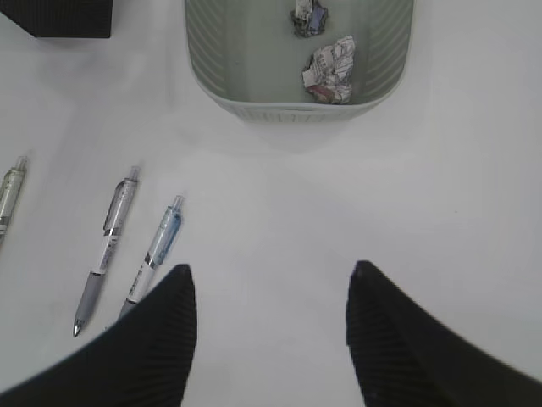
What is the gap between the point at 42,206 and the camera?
37.0cm

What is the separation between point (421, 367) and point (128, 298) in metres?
0.324

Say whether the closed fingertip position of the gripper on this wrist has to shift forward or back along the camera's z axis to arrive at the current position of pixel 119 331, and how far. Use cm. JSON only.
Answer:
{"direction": "back", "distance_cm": 3.8}

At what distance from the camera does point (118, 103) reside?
0.377 m

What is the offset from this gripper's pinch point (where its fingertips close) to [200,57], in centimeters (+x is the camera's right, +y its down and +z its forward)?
(-5.2, -12.0, 18.3)

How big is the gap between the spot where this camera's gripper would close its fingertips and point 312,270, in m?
0.244

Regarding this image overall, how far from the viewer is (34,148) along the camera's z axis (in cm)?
37.5

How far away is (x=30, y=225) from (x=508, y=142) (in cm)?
42.4

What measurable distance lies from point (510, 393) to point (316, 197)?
0.999ft

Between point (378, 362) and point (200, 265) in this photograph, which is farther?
point (200, 265)

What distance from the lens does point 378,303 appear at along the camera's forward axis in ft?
0.303

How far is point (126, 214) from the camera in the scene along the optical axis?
366 mm

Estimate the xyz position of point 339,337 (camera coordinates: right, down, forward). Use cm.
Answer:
(5.6, 12.6, 35.3)

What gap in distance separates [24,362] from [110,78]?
258 mm

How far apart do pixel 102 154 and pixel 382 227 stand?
255 mm

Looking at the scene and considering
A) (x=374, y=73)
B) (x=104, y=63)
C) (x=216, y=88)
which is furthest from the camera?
(x=104, y=63)

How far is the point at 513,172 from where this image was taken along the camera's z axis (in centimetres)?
36.2

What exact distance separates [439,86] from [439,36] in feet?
0.147

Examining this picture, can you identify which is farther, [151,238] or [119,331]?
[151,238]

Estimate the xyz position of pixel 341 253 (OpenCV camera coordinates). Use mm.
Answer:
(59, 57, 359)

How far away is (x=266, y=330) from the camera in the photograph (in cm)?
35.5

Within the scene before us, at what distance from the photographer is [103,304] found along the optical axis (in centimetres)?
36.1

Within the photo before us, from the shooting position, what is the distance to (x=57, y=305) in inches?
14.24

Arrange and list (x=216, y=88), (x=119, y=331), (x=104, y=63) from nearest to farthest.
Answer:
(x=119, y=331), (x=216, y=88), (x=104, y=63)

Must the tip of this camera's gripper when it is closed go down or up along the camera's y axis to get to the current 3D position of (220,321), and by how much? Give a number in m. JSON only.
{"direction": "down", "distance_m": 0.089}

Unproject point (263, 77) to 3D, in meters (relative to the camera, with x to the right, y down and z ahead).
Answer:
(-0.008, -0.099, 0.374)
